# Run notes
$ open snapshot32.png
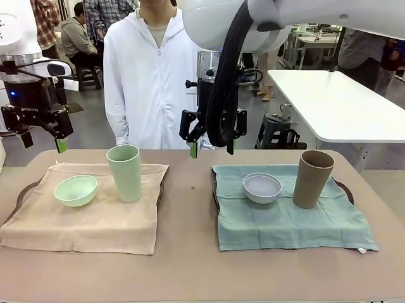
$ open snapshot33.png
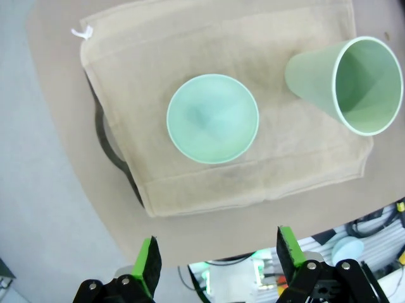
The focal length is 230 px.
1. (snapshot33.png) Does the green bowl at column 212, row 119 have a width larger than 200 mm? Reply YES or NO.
NO
